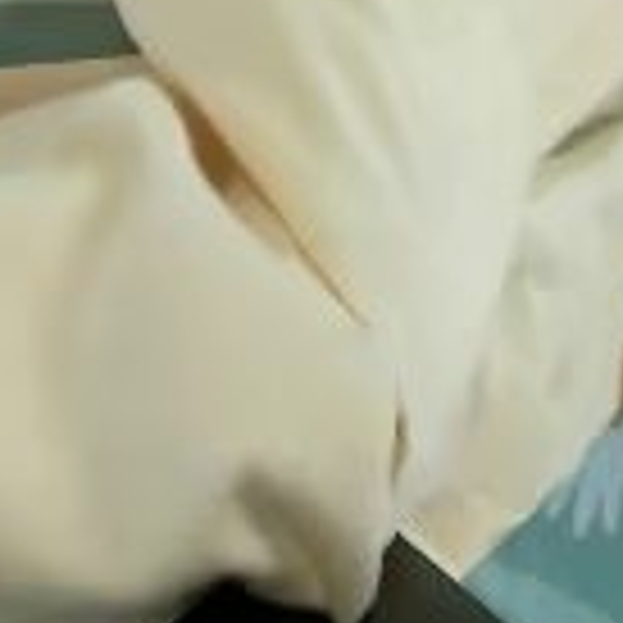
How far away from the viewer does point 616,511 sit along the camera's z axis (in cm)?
42.0

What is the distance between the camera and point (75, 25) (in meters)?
0.253

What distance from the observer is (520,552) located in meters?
0.382

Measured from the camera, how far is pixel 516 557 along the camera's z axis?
381 millimetres

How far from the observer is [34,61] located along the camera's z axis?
9.78 inches
